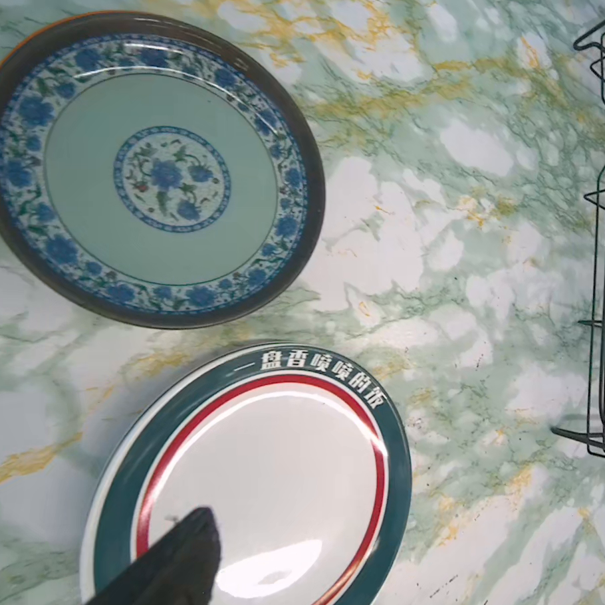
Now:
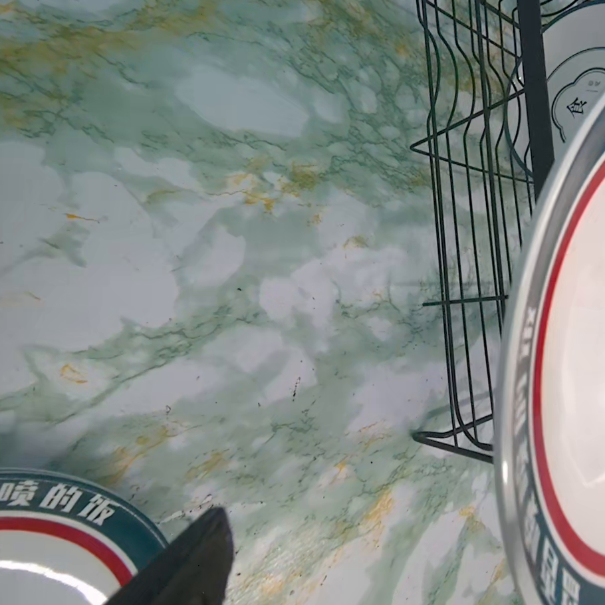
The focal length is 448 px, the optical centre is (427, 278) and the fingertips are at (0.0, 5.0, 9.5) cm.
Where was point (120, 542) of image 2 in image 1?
[379, 425]
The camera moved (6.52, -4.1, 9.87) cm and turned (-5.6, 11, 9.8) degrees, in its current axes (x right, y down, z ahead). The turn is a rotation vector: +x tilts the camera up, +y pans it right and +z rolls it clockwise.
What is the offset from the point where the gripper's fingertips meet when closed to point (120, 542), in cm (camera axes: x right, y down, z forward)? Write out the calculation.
Match in image 1: (379, 425)
Lens distortion: small
Without the rotation = (379, 425) rotated by (5.6, -11, -9.8) degrees = (315, 395)
Parallax in x = 315 - 120 = 195 px
Pixels from centre = 315 - 427 = -112 px
Depth = (focal length * move right - pixels from centre * move ahead) / parallax = (448 * 6.52 - (-112) * 9.87) / 195 = (2920.96 - (-1105.44)) / 195 = 4026.4 / 195 = 20.6 cm
Right of the camera ≈ -14.2 cm
Down from the camera ≈ 11.4 cm
From the fingertips = (right, down, depth) - fingertips = (-14.2, 11.4, 20.6) - (0.0, 5.0, 9.5) = (-14.2, 6.4, 11.1) cm
Would closing now pinch that exact spot? no
